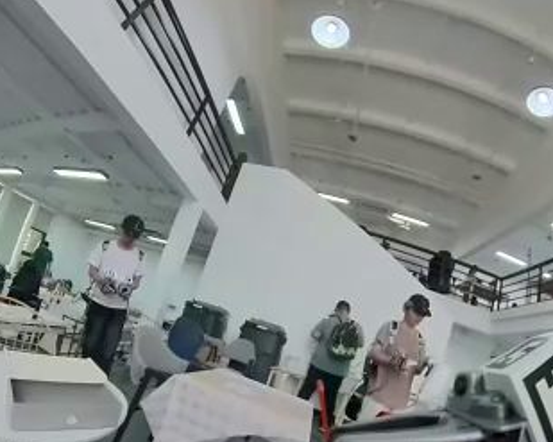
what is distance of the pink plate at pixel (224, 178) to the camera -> Not in the image
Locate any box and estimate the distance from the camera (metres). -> (59, 417), 0.33 metres
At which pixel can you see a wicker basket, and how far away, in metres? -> Can't see any wicker basket
